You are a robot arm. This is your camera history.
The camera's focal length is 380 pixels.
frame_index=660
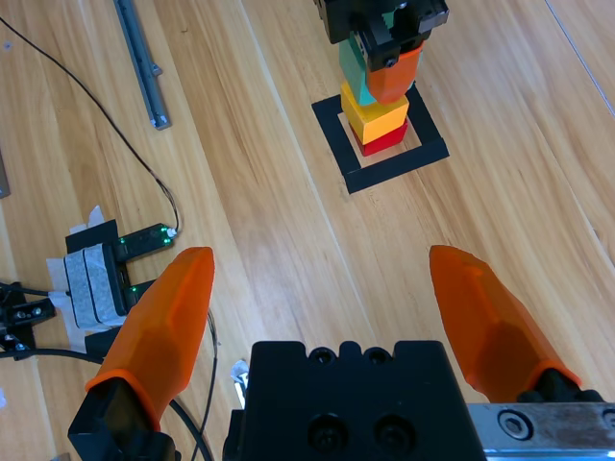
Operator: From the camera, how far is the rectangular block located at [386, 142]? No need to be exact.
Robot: 34 centimetres or so.
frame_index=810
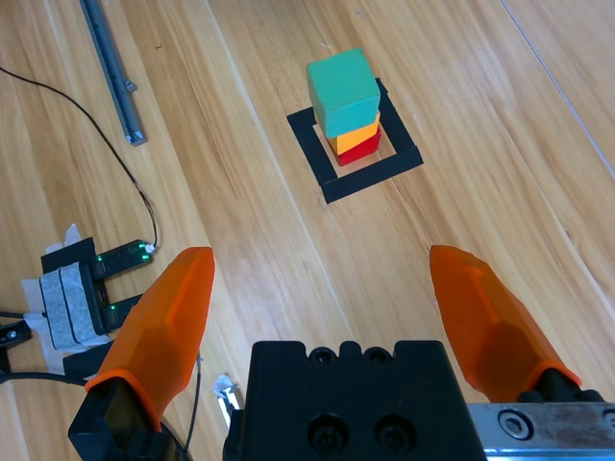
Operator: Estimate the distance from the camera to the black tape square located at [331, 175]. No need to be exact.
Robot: Roughly 37 centimetres.
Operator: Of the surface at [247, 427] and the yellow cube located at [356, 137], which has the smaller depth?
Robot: The surface at [247, 427], I think.
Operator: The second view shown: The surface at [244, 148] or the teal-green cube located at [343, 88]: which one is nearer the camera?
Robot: The teal-green cube located at [343, 88] is closer.
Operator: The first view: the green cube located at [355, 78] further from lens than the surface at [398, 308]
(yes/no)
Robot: No.
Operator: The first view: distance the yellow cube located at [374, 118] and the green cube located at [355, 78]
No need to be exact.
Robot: I'd say 5 centimetres.
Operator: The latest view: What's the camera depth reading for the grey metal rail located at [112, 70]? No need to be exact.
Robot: Depth: 39 centimetres.
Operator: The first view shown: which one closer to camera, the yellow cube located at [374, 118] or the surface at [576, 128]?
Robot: Should be the yellow cube located at [374, 118].
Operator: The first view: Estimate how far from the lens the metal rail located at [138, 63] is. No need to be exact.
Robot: About 39 centimetres from the camera.
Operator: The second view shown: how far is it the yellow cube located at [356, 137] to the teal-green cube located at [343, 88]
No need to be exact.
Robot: Close to 6 centimetres.
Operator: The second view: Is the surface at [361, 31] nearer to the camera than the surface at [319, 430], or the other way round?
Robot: I'd say the surface at [319, 430].
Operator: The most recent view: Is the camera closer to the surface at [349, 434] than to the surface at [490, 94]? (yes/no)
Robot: Yes.
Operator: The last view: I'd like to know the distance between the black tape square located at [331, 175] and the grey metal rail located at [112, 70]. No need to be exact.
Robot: About 26 centimetres apart.
